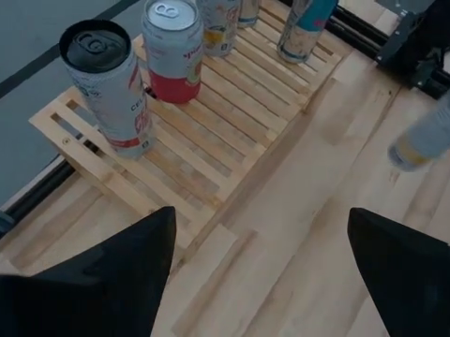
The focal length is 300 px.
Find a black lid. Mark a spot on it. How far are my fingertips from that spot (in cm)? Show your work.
Where the fingertips would meet: pixel (267, 224), depth: about 11.0 cm
Black lid: pixel (94, 43), depth: about 24.0 cm
Forward = object depth - fingertip depth = 24.0 - 11.0 = 13.0 cm
Right of the fingertips: about -12.5 cm
Down from the fingertips: about -12.1 cm
Distance = sqrt(forward^2 + right^2 + down^2) = sqrt(13.0^2 + (-12.5)^2 + (-12.1)^2) = 21.7 cm
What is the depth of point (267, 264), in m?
0.51
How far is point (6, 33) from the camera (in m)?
1.60
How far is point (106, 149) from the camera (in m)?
0.37
